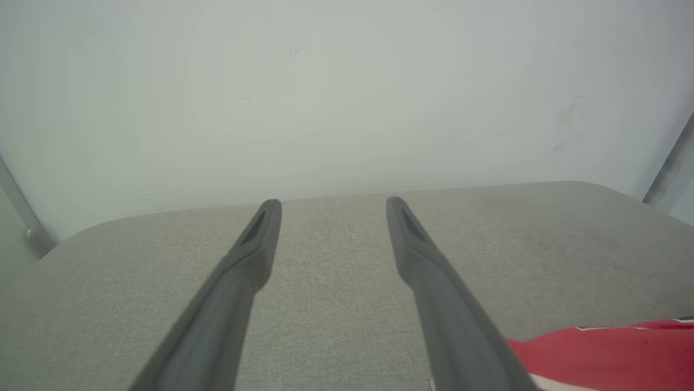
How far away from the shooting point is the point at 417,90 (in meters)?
0.62

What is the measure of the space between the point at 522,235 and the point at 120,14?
30.95 inches

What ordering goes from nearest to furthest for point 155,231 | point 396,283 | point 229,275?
point 229,275, point 396,283, point 155,231

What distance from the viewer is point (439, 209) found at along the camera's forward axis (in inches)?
18.15

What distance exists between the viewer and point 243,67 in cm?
54.0

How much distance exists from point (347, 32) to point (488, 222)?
0.45 metres

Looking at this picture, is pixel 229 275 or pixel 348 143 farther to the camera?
pixel 348 143

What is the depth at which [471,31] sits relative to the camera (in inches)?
22.66

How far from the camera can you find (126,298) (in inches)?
11.55

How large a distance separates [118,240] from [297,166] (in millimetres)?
374

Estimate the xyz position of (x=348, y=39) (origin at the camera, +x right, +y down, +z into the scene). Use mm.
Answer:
(8, -304, 546)

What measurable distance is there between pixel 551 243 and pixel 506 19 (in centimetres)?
50.1

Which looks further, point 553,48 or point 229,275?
point 553,48

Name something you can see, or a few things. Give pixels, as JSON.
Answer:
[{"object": "garment", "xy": [606, 347]}]

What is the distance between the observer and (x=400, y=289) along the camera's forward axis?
301 millimetres

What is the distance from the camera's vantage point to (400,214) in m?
0.09

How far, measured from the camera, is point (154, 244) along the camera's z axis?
0.38 m

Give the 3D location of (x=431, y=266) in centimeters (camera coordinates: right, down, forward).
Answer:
(2.4, 2.2, 7.3)
